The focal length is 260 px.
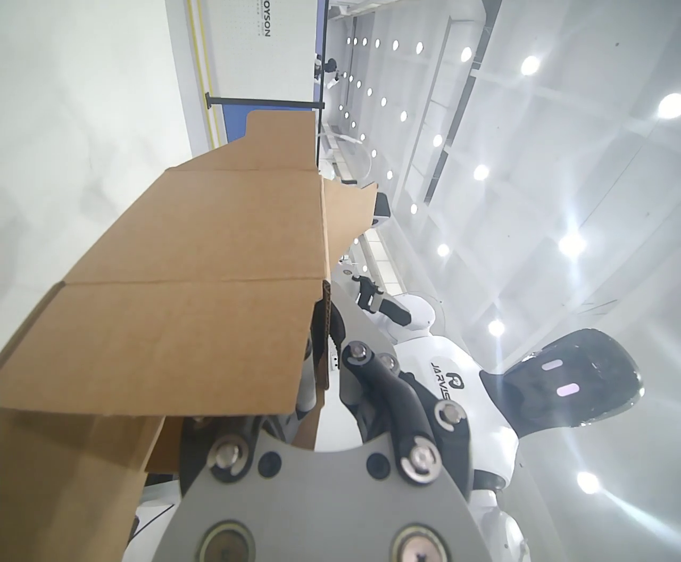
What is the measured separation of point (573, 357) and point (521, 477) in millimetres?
4881

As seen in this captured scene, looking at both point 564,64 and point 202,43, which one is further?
point 564,64

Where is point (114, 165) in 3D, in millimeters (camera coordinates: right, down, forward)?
(-264, -150, 302)

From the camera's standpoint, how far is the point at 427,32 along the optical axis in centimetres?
469.7

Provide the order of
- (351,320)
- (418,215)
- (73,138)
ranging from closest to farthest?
1. (351,320)
2. (73,138)
3. (418,215)

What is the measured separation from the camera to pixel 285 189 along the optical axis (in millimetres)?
101

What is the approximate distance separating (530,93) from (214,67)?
4516 millimetres

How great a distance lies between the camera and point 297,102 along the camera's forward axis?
8.318ft

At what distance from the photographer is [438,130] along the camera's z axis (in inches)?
204.79

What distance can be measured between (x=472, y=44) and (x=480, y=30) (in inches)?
9.21

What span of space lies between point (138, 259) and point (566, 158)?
5274 mm

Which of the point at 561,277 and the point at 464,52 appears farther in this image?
the point at 464,52

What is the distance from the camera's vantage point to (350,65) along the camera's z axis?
257.57 inches

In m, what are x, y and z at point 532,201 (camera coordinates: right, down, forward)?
(3.391, -1.372, 4.008)

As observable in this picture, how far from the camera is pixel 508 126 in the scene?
4.074m

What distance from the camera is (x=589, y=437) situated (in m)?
2.877

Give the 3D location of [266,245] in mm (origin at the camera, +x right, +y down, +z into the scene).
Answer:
(-18, -12, 77)

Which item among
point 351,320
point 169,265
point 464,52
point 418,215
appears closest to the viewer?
point 169,265

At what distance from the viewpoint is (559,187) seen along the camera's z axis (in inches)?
142.38

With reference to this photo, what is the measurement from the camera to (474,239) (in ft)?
16.101

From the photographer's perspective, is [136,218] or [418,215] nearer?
[136,218]

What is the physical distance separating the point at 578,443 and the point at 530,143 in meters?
4.390

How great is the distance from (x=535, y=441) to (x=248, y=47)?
5981 millimetres
